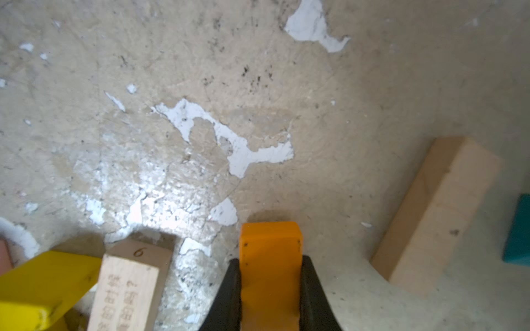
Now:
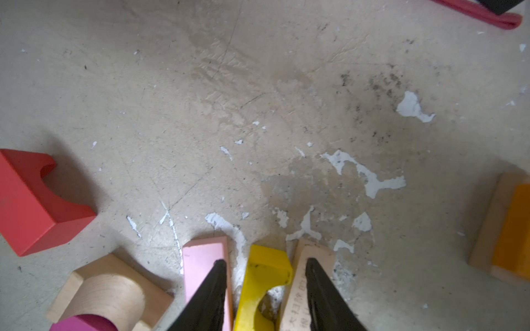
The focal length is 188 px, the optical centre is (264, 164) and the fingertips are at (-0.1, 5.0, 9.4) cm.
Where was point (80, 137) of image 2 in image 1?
out of view
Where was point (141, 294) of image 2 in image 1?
out of view
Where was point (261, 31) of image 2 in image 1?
out of view
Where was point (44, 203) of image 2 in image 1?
out of view
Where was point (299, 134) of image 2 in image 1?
[111, 69]
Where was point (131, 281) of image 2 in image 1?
out of view
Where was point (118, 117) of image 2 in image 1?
out of view
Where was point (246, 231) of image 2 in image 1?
[38, 231]
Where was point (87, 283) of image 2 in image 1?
out of view
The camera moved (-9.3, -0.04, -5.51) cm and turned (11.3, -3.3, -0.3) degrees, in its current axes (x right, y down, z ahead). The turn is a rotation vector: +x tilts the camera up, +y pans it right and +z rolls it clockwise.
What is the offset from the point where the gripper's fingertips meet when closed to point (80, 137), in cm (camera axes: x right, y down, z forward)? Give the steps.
Same point in image 1: out of view, so can't triangulate
Estimated depth ~ 14.9 cm
Right of the camera ~ -14.7 cm
Down from the camera ~ -2.0 cm
From the fingertips = (right, down, depth) - fingertips = (-14.7, -2.0, 14.9) - (-0.1, 5.0, 9.4) = (-14.6, -7.0, 5.5) cm
Between the fingers? no
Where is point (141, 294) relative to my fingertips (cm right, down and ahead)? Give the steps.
Same point in image 1: out of view, so can't triangulate
Estimated depth ~ 12.9 cm
Right of the camera ~ -8.5 cm
Down from the camera ~ 8.4 cm
From the fingertips = (right, down, depth) - fingertips = (-8.5, 8.4, 12.9) - (-0.1, 5.0, 9.4) = (-8.4, 3.4, 3.5) cm
Between the fingers? no
